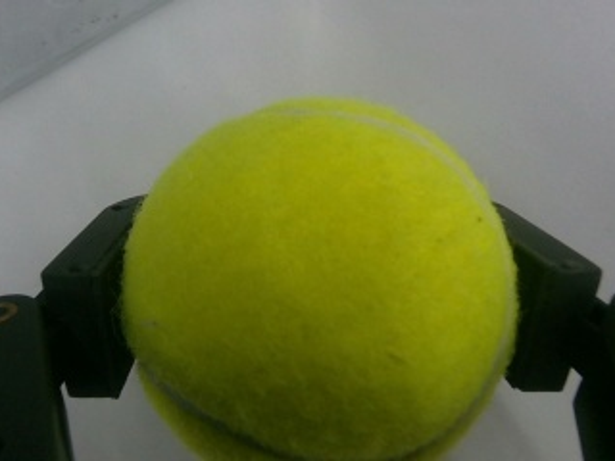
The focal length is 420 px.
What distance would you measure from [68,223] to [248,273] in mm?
79

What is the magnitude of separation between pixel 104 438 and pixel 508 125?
0.456ft

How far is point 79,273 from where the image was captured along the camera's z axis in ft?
0.217

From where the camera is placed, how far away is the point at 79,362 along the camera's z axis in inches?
2.72

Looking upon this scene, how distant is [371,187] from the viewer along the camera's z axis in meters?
0.064

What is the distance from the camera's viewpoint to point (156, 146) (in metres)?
0.116

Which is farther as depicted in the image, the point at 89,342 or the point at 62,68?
the point at 62,68

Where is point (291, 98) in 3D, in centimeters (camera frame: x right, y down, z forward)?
(-0.5, -3.8, 12.0)

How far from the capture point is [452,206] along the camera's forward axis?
67mm

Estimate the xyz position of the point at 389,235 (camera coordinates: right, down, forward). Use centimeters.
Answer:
(1.2, 0.1, 6.3)

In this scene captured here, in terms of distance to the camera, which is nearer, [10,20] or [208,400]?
[208,400]

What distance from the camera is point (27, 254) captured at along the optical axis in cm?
11.0

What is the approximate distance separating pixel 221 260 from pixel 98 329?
1.04 inches

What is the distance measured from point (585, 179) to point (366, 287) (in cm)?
9.3

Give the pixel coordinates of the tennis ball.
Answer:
(318, 279)

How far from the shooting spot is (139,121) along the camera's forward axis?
0.385ft

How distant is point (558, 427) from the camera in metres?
0.111
